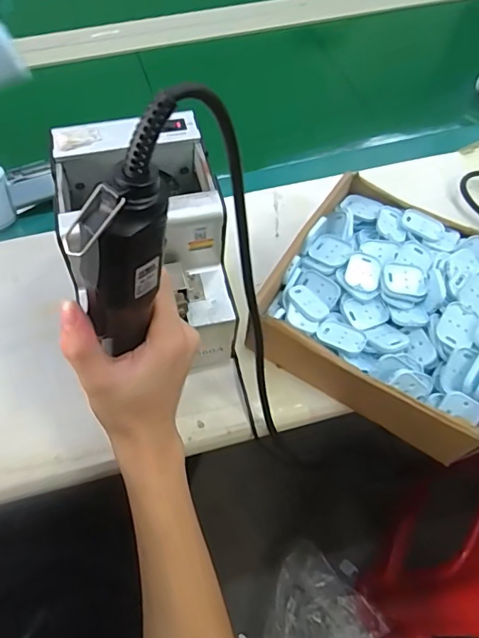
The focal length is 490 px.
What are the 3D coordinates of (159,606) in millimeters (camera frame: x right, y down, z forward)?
(-57, 201, 349)

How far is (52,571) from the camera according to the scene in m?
0.456

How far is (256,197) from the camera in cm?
55.5

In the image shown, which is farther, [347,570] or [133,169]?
[347,570]

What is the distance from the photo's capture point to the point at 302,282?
459 mm

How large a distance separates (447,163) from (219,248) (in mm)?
352

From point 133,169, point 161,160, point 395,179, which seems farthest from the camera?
point 395,179

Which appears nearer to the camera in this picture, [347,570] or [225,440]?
[225,440]

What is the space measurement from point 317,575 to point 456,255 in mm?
742

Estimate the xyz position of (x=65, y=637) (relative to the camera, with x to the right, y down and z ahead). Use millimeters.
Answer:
(-145, 263, 405)

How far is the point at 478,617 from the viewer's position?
0.731 meters

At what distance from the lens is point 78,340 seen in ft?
0.880

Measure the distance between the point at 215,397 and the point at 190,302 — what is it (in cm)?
9.5

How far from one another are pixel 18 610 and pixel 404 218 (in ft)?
1.640

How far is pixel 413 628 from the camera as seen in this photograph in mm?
863

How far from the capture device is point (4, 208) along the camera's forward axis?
0.508 m

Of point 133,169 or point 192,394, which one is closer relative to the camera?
point 133,169

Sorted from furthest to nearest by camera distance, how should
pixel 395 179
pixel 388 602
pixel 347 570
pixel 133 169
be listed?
pixel 347 570 > pixel 388 602 > pixel 395 179 > pixel 133 169

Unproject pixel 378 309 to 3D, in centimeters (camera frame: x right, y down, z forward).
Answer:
(12.1, -1.0, 44.5)

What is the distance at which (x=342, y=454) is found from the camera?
1148 mm

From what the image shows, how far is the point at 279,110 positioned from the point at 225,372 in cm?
48.8

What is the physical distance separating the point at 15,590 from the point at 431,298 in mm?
455

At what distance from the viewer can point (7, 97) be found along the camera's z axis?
2.193 ft
